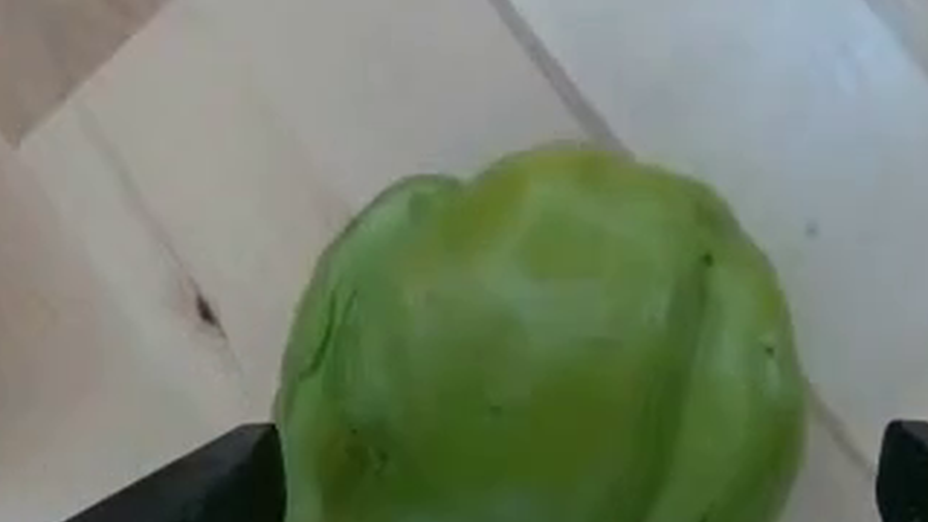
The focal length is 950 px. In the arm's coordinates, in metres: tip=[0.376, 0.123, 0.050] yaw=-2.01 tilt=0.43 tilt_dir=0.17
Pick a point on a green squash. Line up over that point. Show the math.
Green squash: pixel (546, 413)
Spot straight below the gripper: (588, 474)
Offset right in the picture ≈ -0.003 m
Offset up in the picture ≈ 0.007 m
Picture right, in the arm's axes = (cos(yaw), sin(yaw)) = (cos(-2.01), sin(-2.01)) = (-0.425, -0.905)
Picture up, in the arm's axes = (-sin(yaw), cos(yaw)) = (0.905, -0.425)
Move = offset right * picture right + offset up * picture up = -0.003 * (-0.425, -0.905) + 0.007 * (0.905, -0.425) = (0.008, 0.000) m
Goal = tip + move = (0.376, 0.123) + (0.008, 0.000) = (0.384, 0.123) m
Distance to move = sqrt(0.008^2 + 0.000^2) = 0.008 m
Lined up already (within 0.02 m)? 0.008 < 0.02, so yes
